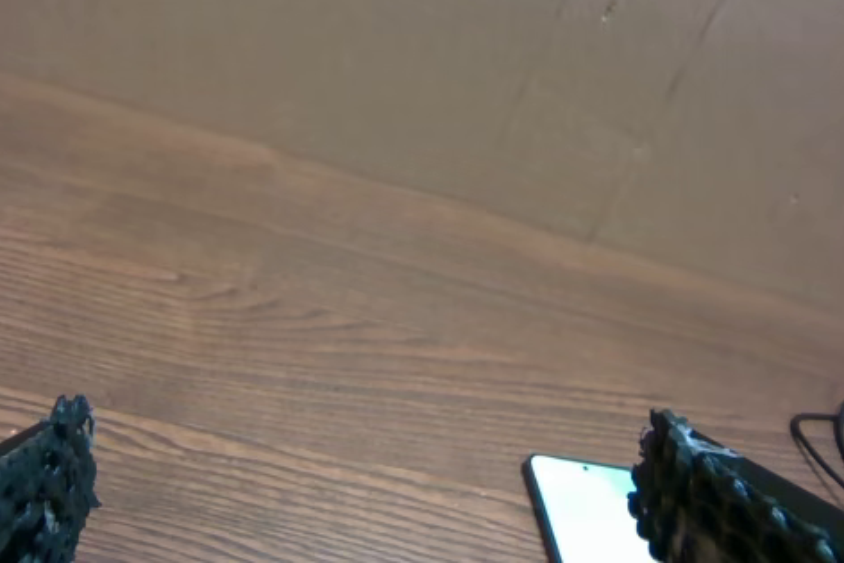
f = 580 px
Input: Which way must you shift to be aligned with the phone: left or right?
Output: Right
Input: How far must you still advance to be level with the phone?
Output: 6.3 inches
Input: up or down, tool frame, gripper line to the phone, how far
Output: Down by 7.6 inches
